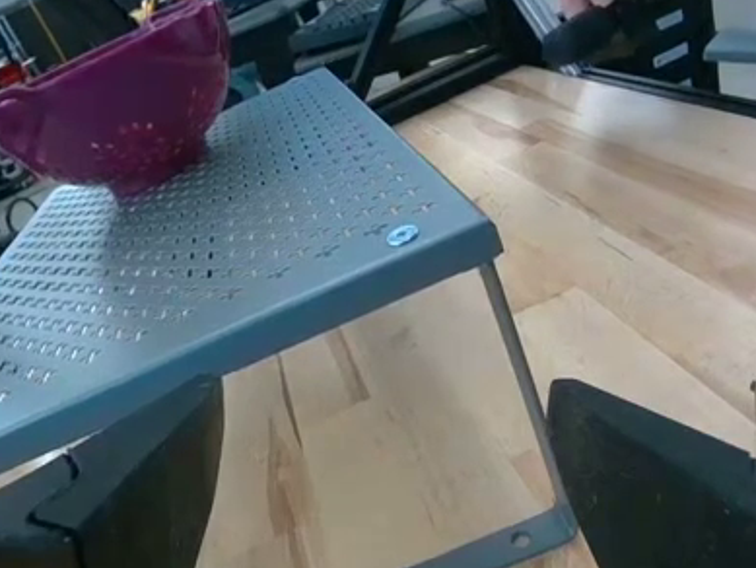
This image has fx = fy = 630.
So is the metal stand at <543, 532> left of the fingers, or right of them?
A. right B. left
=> A. right
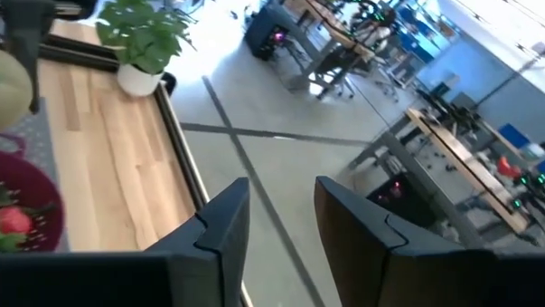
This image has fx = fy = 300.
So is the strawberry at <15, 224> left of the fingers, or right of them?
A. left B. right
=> A. left
